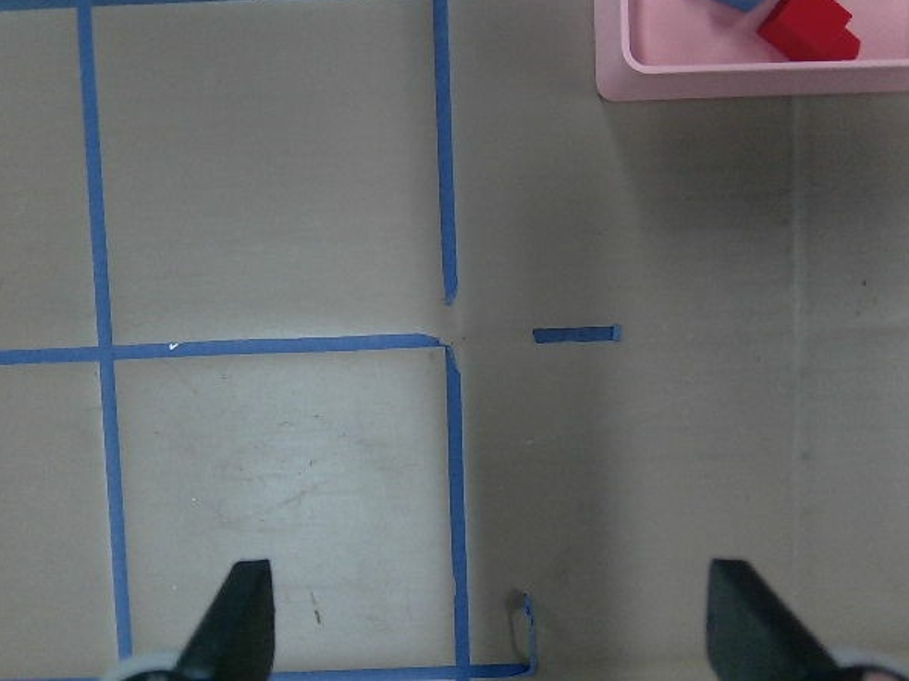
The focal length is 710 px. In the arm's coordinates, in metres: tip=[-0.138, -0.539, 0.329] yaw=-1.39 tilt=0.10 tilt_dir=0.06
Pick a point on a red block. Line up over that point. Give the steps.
Red block: at (806, 22)
Where the gripper would land: (456, 390)
Gap right in the picture ≈ 0.224 m
Gap up in the picture ≈ 0.236 m
Picture right, in the arm's axes = (cos(yaw), sin(yaw)) = (cos(-1.39), sin(-1.39)) = (0.180, -0.984)
Picture up, in the arm's axes = (-sin(yaw), cos(yaw)) = (0.984, 0.180)
Move = gap right · picture right + gap up · picture up = 0.224 · (0.180, -0.984) + 0.236 · (0.984, 0.180) = (0.273, -0.178) m
New position = tip + move = (-0.138, -0.539) + (0.273, -0.178) = (0.135, -0.717) m
Length of the move = √(0.273² + (-0.178)²) = 0.326 m
Lined up to begin with (within 0.02 m)? 0.326 ≥ 0.02, so no
